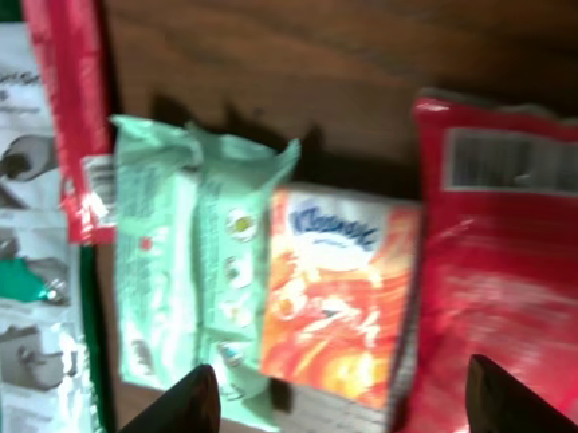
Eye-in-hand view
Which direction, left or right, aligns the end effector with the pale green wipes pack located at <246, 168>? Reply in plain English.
Measured against the claw, the pale green wipes pack located at <246, 168> lies left.
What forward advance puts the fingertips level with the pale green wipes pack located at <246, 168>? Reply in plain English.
Depth-wise, along the approach, the pale green wipes pack located at <246, 168> lies in front of the fingers by 8.5 centimetres.
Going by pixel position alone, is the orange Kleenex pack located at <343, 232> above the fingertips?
Yes.
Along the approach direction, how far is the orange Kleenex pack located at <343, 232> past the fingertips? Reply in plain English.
Along the tool axis, the orange Kleenex pack located at <343, 232> sits beyond the tool tip by 6.0 centimetres.
